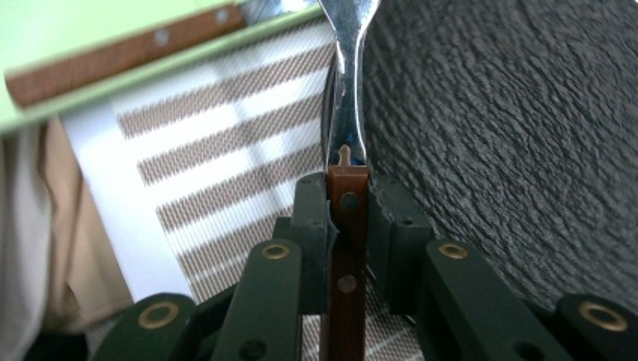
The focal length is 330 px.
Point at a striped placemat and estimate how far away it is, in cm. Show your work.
Location: (197, 146)
Edges: (104, 219), (318, 135)
Size in pixels = sqrt((318 - 104)**2 + (219 - 135)**2) = 230 px
Real size ~ 10.1 cm
Distance = focal length * real size / size in pixels = 330 * 10.1 / 230 = 14.5 cm
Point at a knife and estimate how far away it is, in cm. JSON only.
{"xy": [36, 84], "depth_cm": 13.0}
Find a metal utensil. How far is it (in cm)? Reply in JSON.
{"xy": [346, 112], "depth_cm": 10.8}
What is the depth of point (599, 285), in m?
0.158
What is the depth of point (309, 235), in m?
0.077
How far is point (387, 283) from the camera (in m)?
0.078
